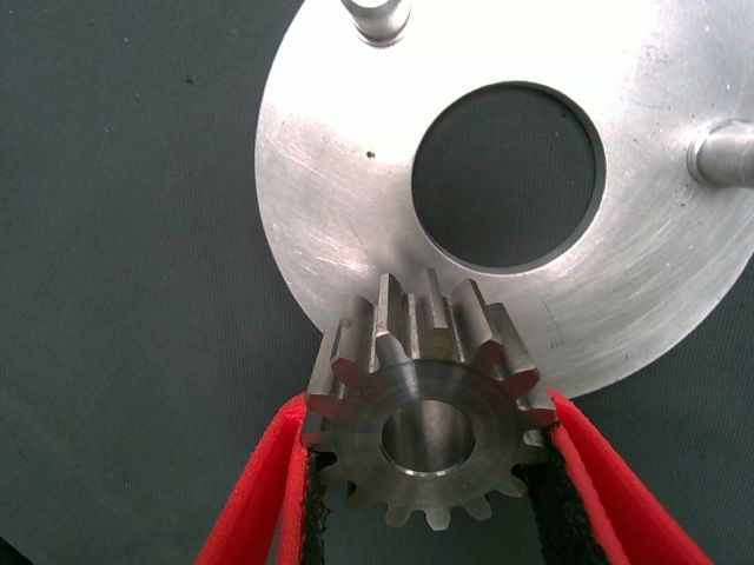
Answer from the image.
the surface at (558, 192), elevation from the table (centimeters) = 0.0
